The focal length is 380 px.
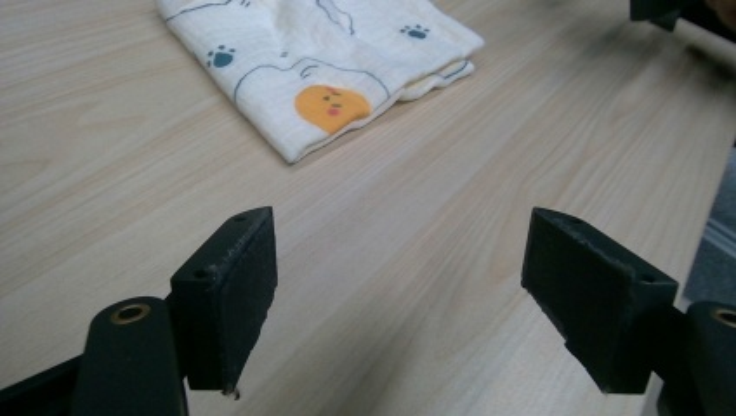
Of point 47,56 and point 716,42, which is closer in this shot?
point 47,56

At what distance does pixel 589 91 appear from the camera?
0.248 metres

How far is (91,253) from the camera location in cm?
14.0

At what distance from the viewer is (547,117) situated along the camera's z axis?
8.90 inches

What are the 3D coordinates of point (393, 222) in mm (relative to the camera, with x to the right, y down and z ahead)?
(11, 6, 168)

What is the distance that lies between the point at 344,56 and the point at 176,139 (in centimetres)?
9.9

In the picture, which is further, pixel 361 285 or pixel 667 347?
pixel 361 285

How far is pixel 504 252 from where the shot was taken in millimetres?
168

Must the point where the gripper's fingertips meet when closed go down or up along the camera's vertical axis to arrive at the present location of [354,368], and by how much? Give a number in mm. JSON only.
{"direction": "down", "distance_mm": 49}

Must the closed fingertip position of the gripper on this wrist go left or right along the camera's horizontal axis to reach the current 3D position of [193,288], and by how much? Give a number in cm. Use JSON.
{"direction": "left", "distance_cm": 4.0}

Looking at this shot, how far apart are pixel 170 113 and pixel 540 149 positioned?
0.195 metres

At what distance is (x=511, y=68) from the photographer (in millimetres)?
250

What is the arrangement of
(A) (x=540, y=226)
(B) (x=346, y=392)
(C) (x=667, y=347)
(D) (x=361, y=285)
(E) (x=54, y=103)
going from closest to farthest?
1. (C) (x=667, y=347)
2. (A) (x=540, y=226)
3. (B) (x=346, y=392)
4. (D) (x=361, y=285)
5. (E) (x=54, y=103)

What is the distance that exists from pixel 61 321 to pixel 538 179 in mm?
212

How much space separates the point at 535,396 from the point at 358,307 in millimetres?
72

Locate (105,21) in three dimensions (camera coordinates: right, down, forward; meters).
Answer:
(-0.149, -0.106, 0.212)

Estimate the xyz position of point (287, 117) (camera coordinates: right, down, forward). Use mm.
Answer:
(-38, -43, 178)

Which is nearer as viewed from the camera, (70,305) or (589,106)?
(70,305)

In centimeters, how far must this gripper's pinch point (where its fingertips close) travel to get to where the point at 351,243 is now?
4.9

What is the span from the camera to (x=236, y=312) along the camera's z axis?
73 millimetres

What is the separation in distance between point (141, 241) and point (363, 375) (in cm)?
9.9

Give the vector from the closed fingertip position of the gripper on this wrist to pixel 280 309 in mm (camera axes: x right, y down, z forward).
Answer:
(-42, 30, 26)

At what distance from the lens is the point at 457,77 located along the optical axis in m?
0.230

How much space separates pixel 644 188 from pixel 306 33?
20.6 centimetres

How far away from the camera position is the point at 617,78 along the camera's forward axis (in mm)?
262

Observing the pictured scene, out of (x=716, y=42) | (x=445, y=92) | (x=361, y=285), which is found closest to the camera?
(x=361, y=285)

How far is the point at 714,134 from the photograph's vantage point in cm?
24.1
